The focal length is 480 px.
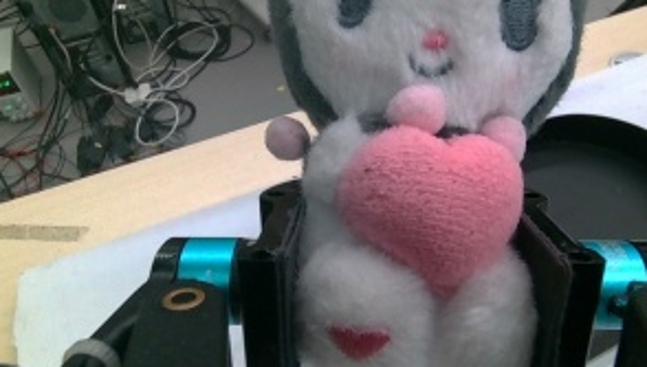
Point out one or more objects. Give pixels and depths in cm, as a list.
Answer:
- plush toy (425, 152): 6.5 cm

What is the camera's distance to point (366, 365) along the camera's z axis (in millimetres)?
77

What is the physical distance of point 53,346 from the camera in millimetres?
288

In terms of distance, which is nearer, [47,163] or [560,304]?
[560,304]

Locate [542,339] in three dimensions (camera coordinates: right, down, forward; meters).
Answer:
(0.035, 0.025, 0.074)

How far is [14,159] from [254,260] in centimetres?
145.3

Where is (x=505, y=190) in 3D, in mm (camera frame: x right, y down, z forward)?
(26, 1, 66)

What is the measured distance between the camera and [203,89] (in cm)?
142.0

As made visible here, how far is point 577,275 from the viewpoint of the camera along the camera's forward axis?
2.73 inches

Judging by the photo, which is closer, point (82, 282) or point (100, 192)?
point (82, 282)

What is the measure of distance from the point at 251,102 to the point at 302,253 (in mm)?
1341

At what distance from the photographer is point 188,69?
4.775 ft

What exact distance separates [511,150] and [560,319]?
0.027 m

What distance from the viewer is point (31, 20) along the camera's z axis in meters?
1.217

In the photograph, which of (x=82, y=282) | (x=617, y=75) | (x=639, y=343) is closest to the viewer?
(x=639, y=343)

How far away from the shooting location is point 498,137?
0.231 ft

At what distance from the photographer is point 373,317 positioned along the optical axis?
0.074 metres

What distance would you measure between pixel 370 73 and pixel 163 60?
1.544 meters
